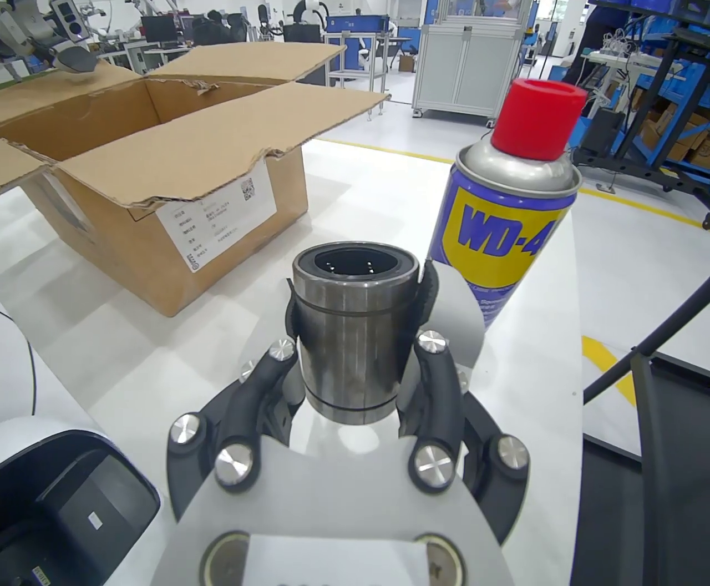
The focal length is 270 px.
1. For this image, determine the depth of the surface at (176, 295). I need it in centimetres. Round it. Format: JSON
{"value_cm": 26}
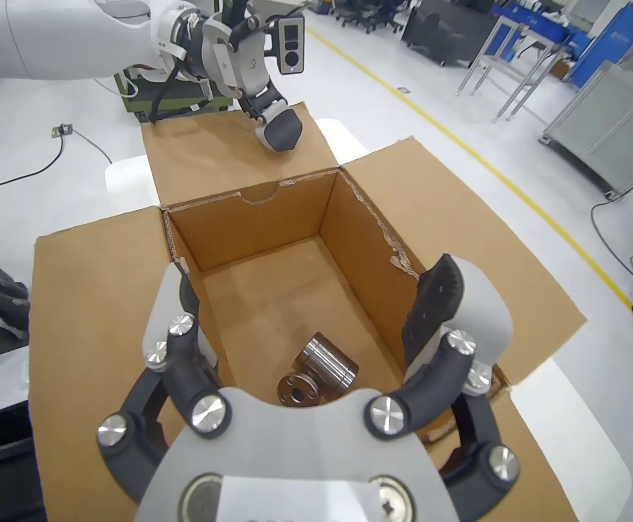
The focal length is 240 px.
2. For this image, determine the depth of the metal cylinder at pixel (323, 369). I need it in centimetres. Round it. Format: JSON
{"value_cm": 29}
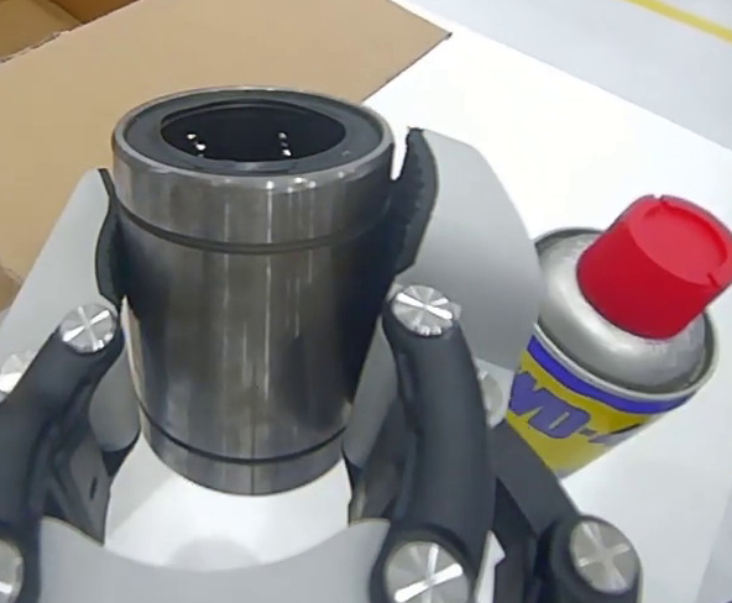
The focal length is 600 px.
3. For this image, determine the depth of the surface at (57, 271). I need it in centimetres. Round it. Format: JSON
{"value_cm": 9}
